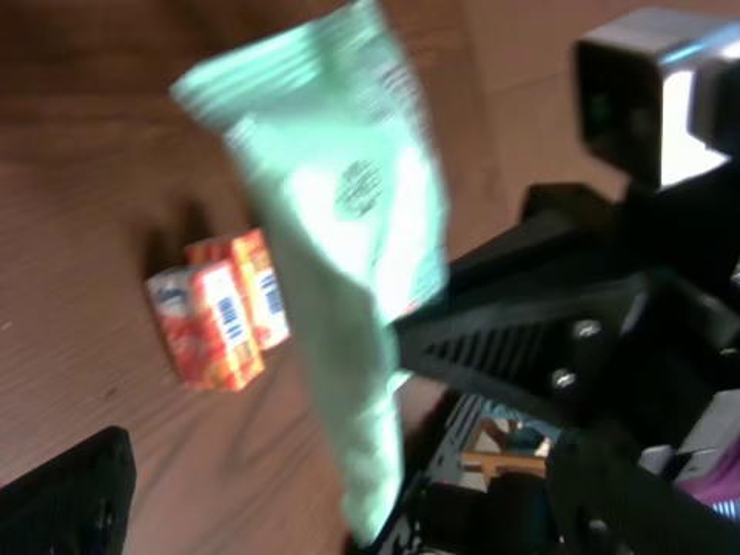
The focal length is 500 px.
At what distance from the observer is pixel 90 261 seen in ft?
0.881

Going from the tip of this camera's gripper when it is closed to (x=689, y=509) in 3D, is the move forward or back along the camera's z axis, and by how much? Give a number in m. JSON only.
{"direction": "back", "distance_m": 0.029}

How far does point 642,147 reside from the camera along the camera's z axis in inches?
5.79

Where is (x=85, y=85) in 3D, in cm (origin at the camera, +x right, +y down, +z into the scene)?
(-16.2, -11.0, 27.3)

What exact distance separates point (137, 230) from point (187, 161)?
0.064 meters

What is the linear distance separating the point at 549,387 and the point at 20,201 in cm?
25.7

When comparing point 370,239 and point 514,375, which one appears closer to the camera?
point 370,239

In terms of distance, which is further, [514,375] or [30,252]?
[30,252]

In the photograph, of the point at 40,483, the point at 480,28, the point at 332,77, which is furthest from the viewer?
the point at 480,28

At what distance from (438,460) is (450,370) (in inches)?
16.85

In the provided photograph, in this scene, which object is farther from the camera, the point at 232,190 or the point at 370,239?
the point at 232,190

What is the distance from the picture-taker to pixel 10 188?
23.6cm

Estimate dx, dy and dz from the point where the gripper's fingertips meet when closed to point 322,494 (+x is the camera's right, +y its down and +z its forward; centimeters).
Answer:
(-3.3, 15.1, 32.9)

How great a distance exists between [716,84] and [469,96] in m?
0.707

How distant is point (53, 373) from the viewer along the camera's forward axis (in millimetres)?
248

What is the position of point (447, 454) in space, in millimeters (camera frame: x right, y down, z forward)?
(86, 198, 568)

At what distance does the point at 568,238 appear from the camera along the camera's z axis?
17.1cm

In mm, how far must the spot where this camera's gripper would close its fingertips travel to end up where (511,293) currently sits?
83

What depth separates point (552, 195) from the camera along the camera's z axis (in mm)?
196

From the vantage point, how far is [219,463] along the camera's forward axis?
33.4 cm

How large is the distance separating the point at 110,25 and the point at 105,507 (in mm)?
301

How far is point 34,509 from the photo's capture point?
64 mm

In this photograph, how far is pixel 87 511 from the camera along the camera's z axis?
3.08 inches

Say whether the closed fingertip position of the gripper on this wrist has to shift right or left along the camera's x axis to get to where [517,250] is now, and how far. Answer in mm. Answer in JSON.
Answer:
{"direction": "right", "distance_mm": 56}

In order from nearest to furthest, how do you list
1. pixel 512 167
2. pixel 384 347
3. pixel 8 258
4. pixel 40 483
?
pixel 40 483
pixel 384 347
pixel 8 258
pixel 512 167

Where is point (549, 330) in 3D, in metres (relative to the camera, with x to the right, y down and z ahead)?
(0.054, 0.016, 0.155)

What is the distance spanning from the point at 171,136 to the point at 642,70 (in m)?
0.276
